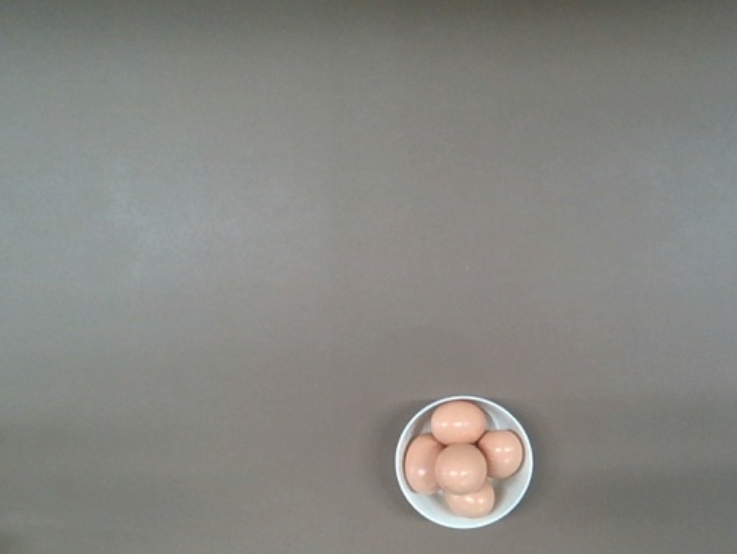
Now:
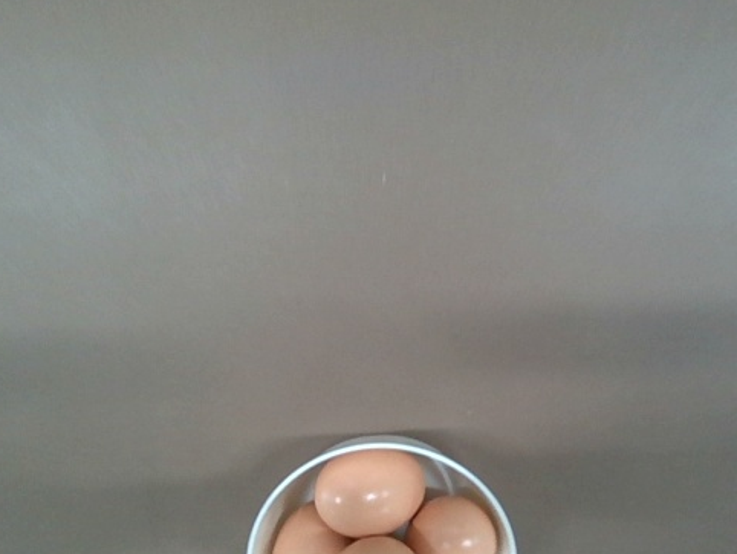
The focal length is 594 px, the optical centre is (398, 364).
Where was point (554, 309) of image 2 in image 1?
[556, 331]
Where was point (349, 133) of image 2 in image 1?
[451, 242]
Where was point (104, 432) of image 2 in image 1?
[317, 391]
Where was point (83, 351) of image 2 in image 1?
[311, 348]
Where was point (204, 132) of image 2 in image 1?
[380, 240]
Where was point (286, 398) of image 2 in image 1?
[413, 375]
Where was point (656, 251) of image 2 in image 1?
[610, 301]
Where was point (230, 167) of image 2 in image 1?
[392, 257]
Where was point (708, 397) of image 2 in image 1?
[643, 380]
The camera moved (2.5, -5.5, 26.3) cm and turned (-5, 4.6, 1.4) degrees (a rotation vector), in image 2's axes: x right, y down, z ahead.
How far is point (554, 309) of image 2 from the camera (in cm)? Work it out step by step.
In image 1: (556, 331)
Lens distortion: small
Corrected for the turn = (556, 331) rotated by (5, -4.6, -1.4) degrees = (506, 276)
Shift in x = 506 − 554 = -48 px
Pixels from centre = 506 − 398 = 108 px
Depth = (focal length × move right − pixels from centre × move ahead) / shift = (594 × 2.5 − 108 × 26.3) / (-48) = (1485 − 2840.4) / (-48) = -1355.4 / (-48) = 28.2 cm
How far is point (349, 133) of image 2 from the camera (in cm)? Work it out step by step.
In image 1: (451, 242)
Lens distortion: small
Corrected for the turn = (451, 242) rotated by (5, -4.6, -1.4) degrees = (400, 187)
Shift in y = 187 − 133 = 54 px
Pixels from centre = 187 − 364 = -177 px
Depth = (focal length × move down − pixels from centre × move ahead) / shift = (594 × (-5.5) − (-177) × 26.3) / 54 = (-3267 − (-4655.1)) / 54 = 1388.1 / 54 = 25.7 cm
